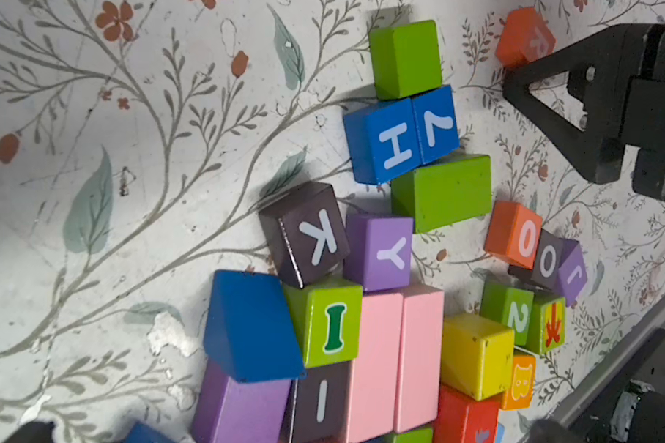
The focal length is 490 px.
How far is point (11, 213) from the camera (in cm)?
14.9
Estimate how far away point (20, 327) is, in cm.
15.2
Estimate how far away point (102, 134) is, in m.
0.164
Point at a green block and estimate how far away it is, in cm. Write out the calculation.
Pixel: (441, 195)
Opposite edges: (435, 164), (451, 223)
Size in the image = √((451 - 435)² + (223 - 164)²) = 61 px
True size ≈ 3.0 cm
Depth = focal length × true size / size in the image = 490 × 3.0 / 61 = 24.1 cm
